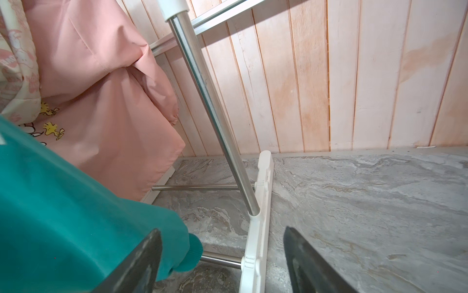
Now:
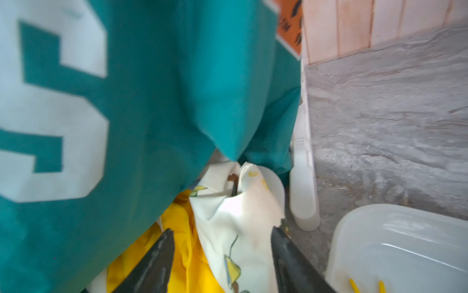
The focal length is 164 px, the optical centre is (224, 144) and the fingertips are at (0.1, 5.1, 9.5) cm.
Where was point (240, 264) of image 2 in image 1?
out of view
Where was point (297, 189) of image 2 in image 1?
out of view
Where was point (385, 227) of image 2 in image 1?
out of view
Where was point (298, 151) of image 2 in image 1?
[247, 276]
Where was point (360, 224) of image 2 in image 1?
out of view
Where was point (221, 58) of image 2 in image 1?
out of view
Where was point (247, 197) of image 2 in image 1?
out of view
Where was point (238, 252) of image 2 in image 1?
out of view
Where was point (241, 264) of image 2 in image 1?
out of view
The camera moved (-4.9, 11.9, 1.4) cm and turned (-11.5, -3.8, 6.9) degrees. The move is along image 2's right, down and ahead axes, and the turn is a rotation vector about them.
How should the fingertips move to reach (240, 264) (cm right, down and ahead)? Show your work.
Match in image 1: out of view, so can't triangulate
Depth ≈ 11.4 cm
Right of the camera ≈ 1.1 cm
Down from the camera ≈ 7.8 cm
From the fingertips = (right, down, depth) - fingertips = (1.1, 7.8, 11.4) - (0.1, 5.1, 9.5) = (1.0, 2.7, 1.9) cm
If I closed now, would that point be between the fingertips? no
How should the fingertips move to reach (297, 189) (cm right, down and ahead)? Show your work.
Match in image 1: out of view, so can't triangulate
Depth ≈ 22.8 cm
Right of the camera ≈ 10.3 cm
Down from the camera ≈ 5.8 cm
From the fingertips = (right, down, depth) - fingertips = (10.3, 5.8, 22.8) - (0.1, 5.1, 9.5) = (10.2, 0.7, 13.3) cm
If I closed now, would that point be between the fingertips? no
